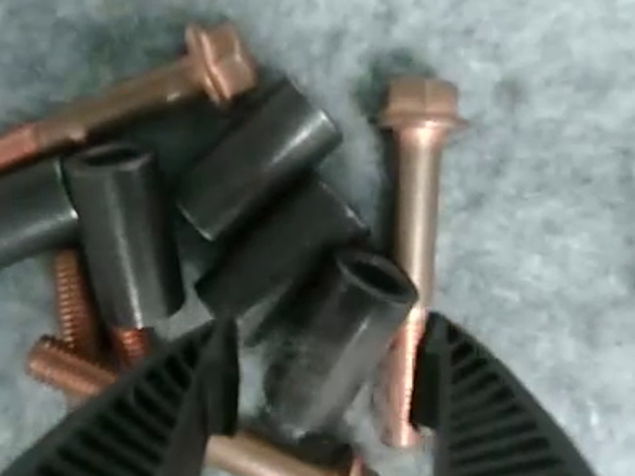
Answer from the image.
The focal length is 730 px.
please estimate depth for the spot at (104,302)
140mm
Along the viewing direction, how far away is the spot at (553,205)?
150mm
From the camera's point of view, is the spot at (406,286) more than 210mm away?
no
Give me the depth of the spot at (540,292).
150mm
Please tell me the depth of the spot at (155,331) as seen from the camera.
154mm
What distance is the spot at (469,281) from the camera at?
151mm
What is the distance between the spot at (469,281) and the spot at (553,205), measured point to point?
23mm
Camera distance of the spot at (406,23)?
150mm
